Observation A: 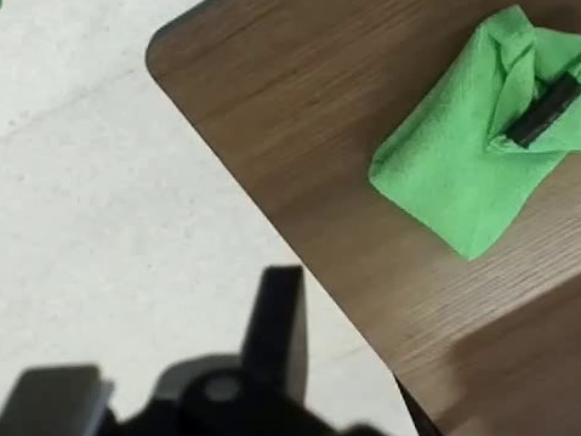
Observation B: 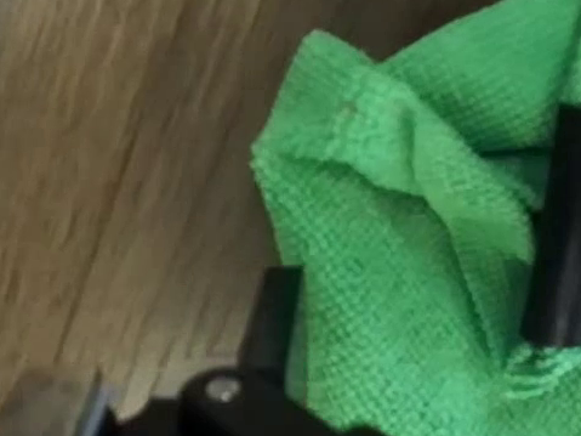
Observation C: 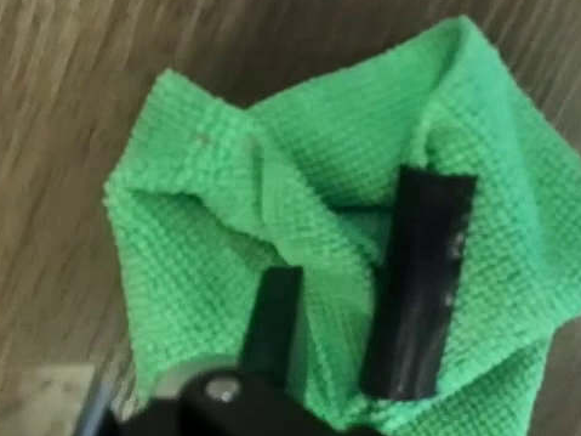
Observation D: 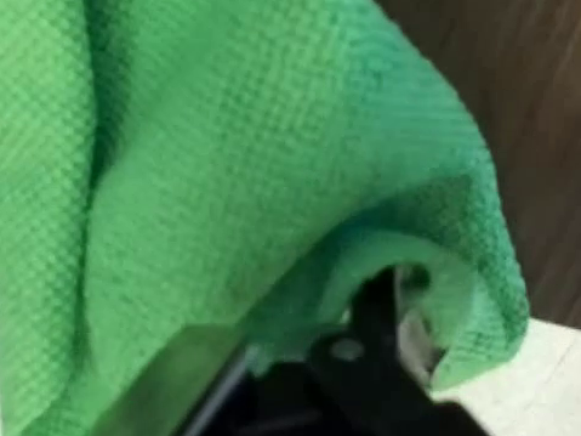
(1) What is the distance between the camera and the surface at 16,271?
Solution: It's roughly 0.170 metres from the lens.
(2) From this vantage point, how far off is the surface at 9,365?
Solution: Approximately 0.175 metres.
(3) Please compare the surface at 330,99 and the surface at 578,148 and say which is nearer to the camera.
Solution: Closer: the surface at 330,99
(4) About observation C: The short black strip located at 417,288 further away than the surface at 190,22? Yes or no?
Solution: no
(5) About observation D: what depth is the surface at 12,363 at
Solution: Estimated at 0.174 metres.
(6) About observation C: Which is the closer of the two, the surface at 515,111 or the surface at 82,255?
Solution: The surface at 515,111 is closer to the camera.
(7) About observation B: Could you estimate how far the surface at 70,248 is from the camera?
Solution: I'd estimate 0.214 metres.
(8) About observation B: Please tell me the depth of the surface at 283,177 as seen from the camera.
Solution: Maybe 0.177 metres.
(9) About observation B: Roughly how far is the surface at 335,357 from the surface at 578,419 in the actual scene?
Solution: Best guess: 0.054 metres.
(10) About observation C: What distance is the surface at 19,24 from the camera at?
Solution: The camera is 0.193 metres from the surface at 19,24.
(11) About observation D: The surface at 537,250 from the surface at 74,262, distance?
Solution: Roughly 0.098 metres in a straight line.
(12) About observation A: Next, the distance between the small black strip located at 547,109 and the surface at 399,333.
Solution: 0.201 metres or so.
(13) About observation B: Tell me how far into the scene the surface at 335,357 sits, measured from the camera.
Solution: That's 0.173 metres.
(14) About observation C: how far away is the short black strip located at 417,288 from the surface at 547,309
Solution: Roughly 0.027 metres.
